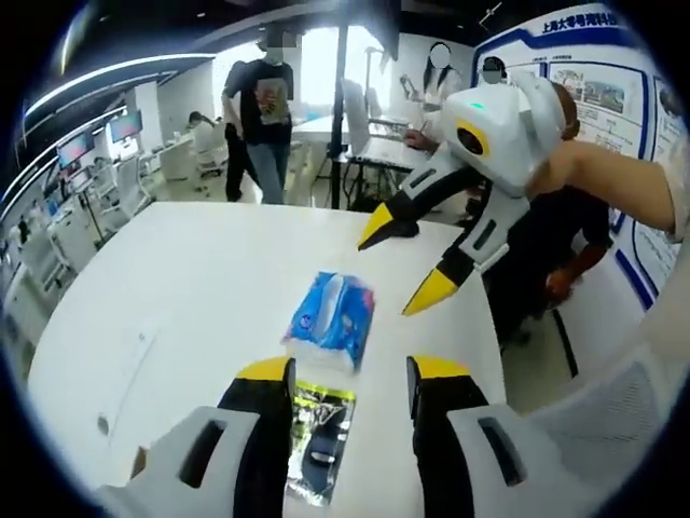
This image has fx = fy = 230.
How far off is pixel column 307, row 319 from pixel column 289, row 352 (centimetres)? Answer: 6.7 centimetres
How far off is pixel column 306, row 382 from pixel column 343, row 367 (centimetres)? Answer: 5.3 centimetres
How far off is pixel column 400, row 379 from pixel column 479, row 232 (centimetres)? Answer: 21.6 centimetres
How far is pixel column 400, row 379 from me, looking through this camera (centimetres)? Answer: 26.5 centimetres
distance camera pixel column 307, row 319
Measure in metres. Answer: 0.271 metres
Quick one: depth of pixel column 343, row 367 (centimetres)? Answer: 27.8 centimetres
